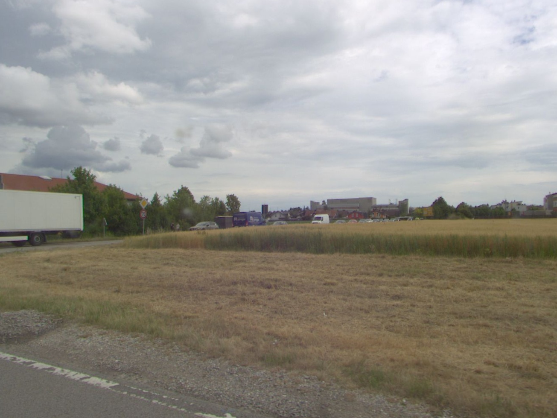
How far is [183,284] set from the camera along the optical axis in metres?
10.4

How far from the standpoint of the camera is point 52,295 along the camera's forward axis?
921 cm

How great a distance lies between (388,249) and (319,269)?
19.0 feet

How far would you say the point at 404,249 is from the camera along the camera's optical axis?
18.3 meters

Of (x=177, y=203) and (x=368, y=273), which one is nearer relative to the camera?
(x=368, y=273)

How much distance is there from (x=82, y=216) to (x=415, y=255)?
93.7 ft

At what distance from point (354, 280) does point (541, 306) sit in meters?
4.59

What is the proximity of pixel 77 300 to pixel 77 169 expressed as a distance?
153 feet

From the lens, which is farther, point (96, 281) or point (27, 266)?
point (27, 266)

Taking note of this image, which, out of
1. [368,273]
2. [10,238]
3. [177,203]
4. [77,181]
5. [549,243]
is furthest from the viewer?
[177,203]

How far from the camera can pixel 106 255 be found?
19.0 m

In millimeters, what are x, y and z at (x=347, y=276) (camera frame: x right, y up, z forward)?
(2013, -1917, 12223)

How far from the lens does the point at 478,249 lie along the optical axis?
17.4 meters

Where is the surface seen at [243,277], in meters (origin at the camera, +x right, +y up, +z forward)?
(-1.00, -1.85, 11.79)

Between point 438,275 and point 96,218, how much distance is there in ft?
157

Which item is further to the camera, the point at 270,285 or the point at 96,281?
the point at 96,281

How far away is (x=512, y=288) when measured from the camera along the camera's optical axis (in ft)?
31.4

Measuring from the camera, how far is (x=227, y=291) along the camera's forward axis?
9.45 m

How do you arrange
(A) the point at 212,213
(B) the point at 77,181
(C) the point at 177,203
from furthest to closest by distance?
(A) the point at 212,213
(C) the point at 177,203
(B) the point at 77,181

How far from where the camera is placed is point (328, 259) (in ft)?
52.6

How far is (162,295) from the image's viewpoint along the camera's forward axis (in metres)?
8.94

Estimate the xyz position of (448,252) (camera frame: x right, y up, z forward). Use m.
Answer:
(7.27, -1.79, 17.78)

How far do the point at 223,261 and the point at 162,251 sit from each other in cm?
546
